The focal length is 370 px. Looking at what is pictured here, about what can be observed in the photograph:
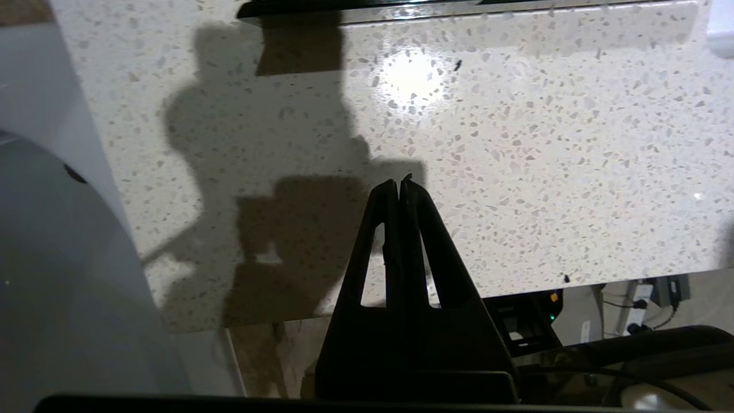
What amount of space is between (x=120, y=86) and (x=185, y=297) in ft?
0.40

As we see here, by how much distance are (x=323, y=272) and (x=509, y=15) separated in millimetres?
169

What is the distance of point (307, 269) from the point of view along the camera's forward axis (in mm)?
222

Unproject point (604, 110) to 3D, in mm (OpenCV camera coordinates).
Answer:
(128, -54, 198)

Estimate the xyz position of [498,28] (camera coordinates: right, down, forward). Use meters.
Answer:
(0.066, -0.090, 0.183)

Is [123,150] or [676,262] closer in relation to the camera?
[123,150]

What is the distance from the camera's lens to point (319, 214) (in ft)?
0.69

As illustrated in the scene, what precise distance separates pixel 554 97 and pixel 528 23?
0.04 m

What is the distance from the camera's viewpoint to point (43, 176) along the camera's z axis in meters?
0.84

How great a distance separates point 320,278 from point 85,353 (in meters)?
1.03

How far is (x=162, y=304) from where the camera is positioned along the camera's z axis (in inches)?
8.83

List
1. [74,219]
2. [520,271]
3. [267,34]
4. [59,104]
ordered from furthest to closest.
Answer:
[74,219] → [59,104] → [520,271] → [267,34]

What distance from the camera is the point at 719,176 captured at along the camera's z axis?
213 millimetres

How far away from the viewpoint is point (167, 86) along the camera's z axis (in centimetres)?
18.5

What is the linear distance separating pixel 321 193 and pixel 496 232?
105mm

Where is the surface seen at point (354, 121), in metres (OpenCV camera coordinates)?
(-0.007, -0.047, 0.195)

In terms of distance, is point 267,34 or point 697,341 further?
point 697,341

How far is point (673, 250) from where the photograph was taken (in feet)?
0.75

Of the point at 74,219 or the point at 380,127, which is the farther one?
the point at 74,219

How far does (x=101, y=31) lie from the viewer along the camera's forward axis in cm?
17.6

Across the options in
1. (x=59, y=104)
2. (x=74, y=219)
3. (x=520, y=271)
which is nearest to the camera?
(x=520, y=271)

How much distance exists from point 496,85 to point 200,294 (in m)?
0.21

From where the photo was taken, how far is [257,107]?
0.624 feet
